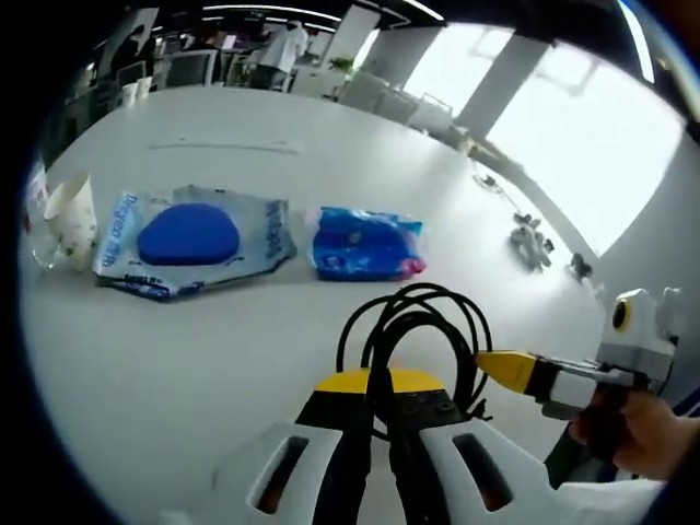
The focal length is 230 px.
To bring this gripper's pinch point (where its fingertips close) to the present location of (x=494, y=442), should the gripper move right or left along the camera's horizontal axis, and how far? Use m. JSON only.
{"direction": "right", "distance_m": 0.037}

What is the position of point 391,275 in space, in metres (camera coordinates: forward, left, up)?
(0.250, -0.020, -0.006)

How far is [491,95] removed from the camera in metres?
1.884

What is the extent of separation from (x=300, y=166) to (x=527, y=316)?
462 millimetres

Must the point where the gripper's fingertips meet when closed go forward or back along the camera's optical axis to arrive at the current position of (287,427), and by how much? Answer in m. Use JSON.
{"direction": "back", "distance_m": 0.067}

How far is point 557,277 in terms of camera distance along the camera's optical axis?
586 mm

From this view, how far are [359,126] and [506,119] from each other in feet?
7.378

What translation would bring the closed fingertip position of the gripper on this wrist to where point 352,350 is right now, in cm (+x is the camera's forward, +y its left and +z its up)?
(5.9, 1.4, -1.6)

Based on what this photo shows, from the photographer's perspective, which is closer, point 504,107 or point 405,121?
point 405,121

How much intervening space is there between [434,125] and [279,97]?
164.9 cm

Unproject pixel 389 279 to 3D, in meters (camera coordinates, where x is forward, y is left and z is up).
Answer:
(0.255, -0.019, -0.011)

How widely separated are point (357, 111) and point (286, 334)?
36.43 inches

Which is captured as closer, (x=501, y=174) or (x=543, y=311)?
(x=543, y=311)

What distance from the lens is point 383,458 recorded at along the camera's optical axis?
0.131 meters

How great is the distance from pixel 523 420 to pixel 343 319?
25.6 cm

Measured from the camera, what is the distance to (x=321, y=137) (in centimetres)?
44.6

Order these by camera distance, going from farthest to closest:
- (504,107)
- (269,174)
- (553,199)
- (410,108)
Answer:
1. (504,107)
2. (553,199)
3. (410,108)
4. (269,174)

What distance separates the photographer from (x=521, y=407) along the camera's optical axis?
209mm

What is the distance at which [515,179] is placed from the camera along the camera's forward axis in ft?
5.883

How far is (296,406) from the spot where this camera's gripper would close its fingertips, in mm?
69

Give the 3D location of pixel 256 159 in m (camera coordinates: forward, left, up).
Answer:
(0.299, 0.181, 0.172)

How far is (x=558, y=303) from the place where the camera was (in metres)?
0.458

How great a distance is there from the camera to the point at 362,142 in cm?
52.0

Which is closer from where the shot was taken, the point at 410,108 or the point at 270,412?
the point at 270,412

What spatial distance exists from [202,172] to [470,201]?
60.6cm

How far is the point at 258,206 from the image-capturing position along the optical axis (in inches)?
8.96

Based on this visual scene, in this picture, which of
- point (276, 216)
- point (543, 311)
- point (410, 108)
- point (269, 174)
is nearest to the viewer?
point (276, 216)
